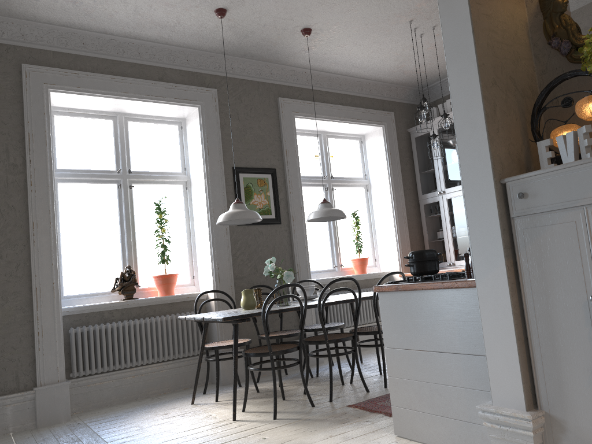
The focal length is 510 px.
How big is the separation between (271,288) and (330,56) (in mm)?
2586

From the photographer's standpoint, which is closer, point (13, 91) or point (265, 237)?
point (13, 91)

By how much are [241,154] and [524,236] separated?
12.2ft

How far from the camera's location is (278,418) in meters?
3.53

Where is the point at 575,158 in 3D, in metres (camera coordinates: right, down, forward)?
(1.06, -0.26, 2.11)

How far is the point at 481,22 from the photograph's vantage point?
238cm

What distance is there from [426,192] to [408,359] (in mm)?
4109

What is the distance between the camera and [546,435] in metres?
2.15

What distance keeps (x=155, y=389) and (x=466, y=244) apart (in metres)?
3.81

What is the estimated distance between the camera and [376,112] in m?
6.58

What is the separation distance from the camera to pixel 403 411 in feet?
9.35

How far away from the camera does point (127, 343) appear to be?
460 cm

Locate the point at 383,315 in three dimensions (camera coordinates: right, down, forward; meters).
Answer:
(0.38, 0.54, 2.97)

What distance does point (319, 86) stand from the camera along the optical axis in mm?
6143

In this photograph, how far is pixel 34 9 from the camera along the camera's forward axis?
412 centimetres

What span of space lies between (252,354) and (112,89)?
2790 mm

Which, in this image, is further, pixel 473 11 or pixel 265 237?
pixel 265 237

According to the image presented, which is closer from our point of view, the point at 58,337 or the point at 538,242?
the point at 538,242

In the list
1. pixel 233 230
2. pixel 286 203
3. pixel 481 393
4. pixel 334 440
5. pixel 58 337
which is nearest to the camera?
pixel 481 393

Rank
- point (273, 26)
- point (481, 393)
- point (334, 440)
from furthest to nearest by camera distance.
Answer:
point (273, 26) → point (334, 440) → point (481, 393)

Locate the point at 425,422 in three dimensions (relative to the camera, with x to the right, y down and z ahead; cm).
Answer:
(57, 107, 272)

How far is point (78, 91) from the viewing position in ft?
14.9

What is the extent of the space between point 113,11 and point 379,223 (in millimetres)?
3955
